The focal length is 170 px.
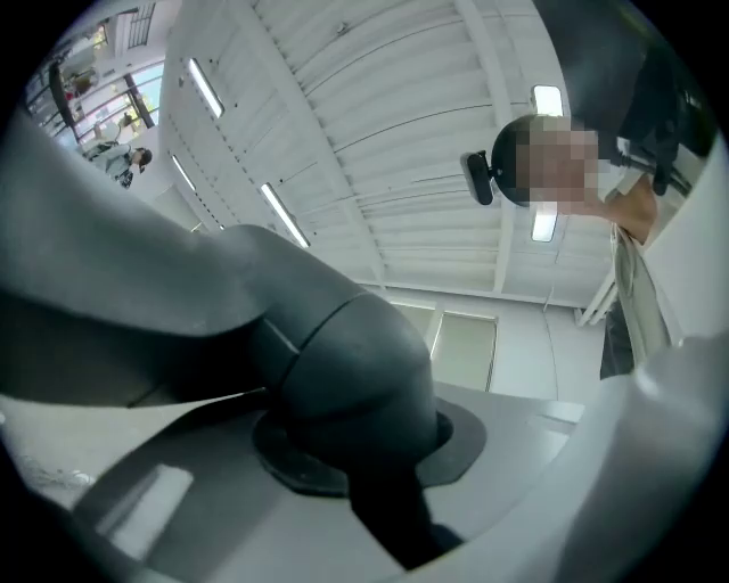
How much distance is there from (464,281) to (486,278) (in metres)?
0.316

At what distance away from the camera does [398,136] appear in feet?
4.034

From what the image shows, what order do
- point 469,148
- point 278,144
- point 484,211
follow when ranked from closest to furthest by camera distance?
1. point 469,148
2. point 484,211
3. point 278,144

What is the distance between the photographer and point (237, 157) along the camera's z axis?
6.971 feet

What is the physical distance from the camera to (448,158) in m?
1.203

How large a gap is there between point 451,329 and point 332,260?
2.407 m

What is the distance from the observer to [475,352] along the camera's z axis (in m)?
1.844

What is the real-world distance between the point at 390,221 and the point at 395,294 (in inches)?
48.17

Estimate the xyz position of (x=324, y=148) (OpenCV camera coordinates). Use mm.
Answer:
(-412, -1503, 1517)

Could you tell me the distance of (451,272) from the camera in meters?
2.188

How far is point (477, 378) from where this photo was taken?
5.407ft

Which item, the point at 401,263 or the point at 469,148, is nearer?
the point at 469,148

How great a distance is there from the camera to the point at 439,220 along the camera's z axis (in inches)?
67.93

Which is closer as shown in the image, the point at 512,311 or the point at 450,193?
the point at 450,193

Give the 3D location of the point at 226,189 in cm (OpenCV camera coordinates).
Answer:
(-306.7, -223.5, 294.0)

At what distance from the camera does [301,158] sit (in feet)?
5.902

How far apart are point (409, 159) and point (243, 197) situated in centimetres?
338.7

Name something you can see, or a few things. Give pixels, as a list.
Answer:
- ceiling lights [279,213]
